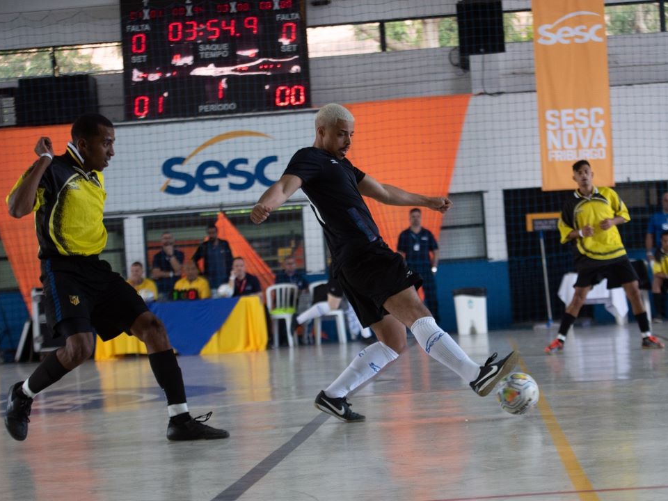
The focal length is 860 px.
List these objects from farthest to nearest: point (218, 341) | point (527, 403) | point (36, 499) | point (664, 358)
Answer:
point (218, 341)
point (664, 358)
point (527, 403)
point (36, 499)

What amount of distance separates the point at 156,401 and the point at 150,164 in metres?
10.3

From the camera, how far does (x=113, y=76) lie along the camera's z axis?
1782 cm

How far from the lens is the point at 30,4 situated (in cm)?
1808

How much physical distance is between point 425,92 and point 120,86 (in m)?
6.25

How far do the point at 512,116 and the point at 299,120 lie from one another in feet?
13.4

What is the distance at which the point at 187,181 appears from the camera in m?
16.9

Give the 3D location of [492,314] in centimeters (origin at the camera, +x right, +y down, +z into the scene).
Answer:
(303, 123, 1628)

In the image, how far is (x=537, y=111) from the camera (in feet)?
49.2

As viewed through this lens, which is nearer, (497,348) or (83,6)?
(497,348)

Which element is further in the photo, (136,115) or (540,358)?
(136,115)

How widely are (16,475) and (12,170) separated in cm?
1377

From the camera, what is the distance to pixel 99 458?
4565 millimetres

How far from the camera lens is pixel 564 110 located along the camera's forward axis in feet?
44.7

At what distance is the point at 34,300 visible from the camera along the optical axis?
15.5 meters

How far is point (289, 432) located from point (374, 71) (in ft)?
44.0

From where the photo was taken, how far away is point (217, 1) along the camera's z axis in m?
15.5

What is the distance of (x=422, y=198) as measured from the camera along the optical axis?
531 centimetres

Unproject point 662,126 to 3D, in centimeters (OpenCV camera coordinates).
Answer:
(627, -236, 1614)

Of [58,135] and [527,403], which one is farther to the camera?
[58,135]

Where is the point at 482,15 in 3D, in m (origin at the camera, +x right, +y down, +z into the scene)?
(2.70, -4.28, 15.55)

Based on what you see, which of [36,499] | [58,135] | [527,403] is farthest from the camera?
[58,135]

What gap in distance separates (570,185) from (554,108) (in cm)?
127
